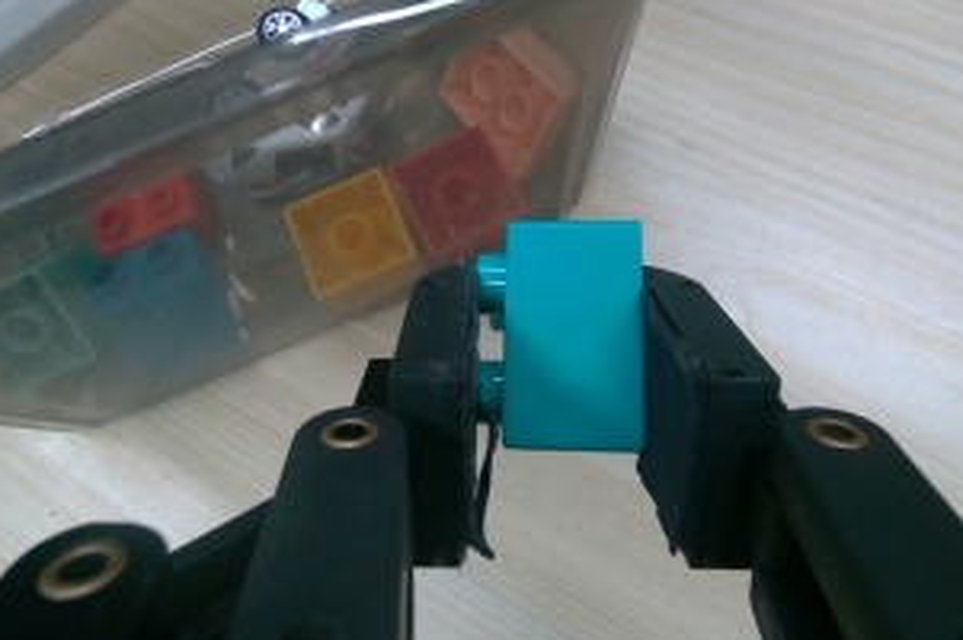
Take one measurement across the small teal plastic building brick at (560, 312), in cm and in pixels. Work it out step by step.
Actual span ≈ 3.2 cm
Edge pixels: (559, 221), (563, 448)
Span in pixels = sqrt((563 - 559)^2 + (448 - 221)^2) = 227 px
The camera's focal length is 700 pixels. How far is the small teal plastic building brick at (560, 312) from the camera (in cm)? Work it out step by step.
Distance = focal length * actual span / span in pixels = 700 * 3.2 / 227 = 9.9 cm
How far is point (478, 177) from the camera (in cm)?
17.2
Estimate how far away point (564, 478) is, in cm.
20.0
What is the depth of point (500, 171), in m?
0.174
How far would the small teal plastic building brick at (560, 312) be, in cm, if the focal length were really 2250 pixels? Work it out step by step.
Distance = focal length * actual span / span in pixels = 2250 * 3.2 / 227 = 31.7 cm
